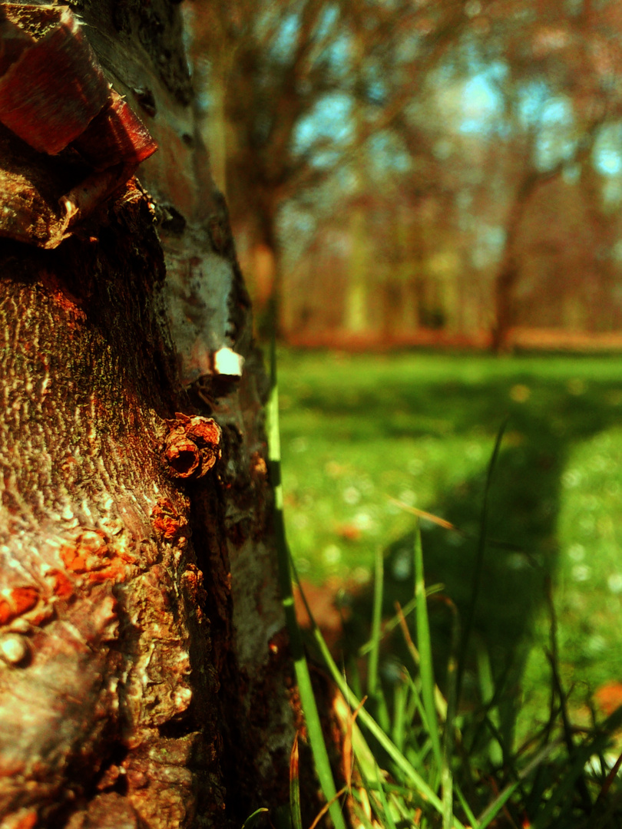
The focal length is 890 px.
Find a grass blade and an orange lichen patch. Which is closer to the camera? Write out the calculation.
Grass blade: at (479, 556), depth ≈ 34.7 cm
Orange lichen patch: at (94, 558), depth ≈ 24.5 cm
Depths: 24.5 < 34.7
Answer: orange lichen patch
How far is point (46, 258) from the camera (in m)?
0.25
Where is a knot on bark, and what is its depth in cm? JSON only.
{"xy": [190, 446], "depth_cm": 27.8}
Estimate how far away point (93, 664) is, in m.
0.24
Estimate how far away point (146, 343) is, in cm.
28.6
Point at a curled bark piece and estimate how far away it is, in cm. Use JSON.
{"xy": [115, 137], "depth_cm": 24.7}
